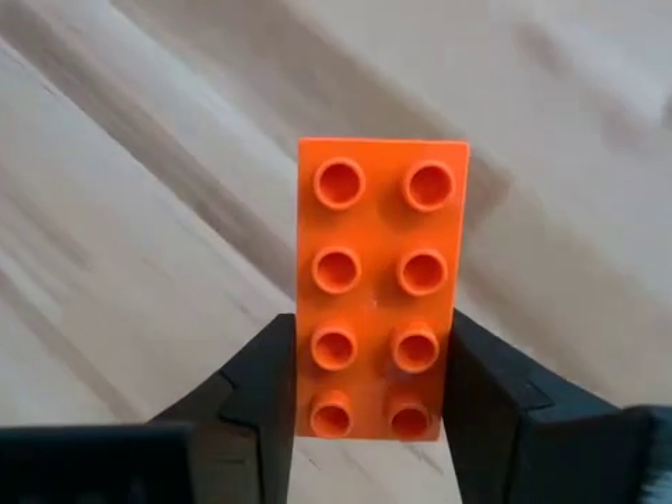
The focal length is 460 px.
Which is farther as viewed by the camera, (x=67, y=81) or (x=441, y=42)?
(x=67, y=81)

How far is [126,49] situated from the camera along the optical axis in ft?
0.62

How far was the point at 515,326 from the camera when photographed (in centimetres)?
16.9

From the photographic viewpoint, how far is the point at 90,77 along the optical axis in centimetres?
19.4

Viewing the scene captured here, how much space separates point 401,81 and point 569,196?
73mm

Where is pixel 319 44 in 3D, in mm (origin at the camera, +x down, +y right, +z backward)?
(-80, -6, -174)

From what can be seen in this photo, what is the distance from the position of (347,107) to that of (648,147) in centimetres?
10.4

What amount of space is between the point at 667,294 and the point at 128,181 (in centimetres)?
21.2

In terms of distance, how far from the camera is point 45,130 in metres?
0.20

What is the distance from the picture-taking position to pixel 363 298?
0.09 m

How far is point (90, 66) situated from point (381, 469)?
0.691 feet

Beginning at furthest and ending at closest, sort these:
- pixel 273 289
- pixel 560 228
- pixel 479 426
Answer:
pixel 273 289 > pixel 560 228 > pixel 479 426

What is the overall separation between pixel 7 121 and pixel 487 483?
24.2 centimetres

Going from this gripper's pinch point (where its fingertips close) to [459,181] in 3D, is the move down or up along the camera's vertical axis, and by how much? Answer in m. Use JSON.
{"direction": "up", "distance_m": 0.032}

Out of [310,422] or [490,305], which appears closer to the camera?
[310,422]

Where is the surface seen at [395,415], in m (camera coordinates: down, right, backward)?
(0.032, 0.012, -0.091)

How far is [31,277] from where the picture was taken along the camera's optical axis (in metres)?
0.21

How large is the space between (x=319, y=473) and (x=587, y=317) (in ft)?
0.40

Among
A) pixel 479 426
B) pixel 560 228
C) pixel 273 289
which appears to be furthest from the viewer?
pixel 273 289

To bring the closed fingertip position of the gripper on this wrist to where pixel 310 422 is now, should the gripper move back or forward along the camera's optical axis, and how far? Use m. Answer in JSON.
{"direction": "back", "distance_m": 0.021}

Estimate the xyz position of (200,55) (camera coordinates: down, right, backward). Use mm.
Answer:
(-80, -56, -183)

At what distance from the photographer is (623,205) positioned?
159 mm

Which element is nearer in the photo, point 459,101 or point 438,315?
point 438,315

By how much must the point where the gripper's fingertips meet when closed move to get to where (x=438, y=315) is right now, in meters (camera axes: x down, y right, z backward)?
(-0.007, 0.013, 0.022)

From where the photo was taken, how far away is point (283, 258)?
0.18m

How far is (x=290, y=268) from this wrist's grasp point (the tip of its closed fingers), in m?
0.08

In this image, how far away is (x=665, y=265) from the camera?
0.16 meters
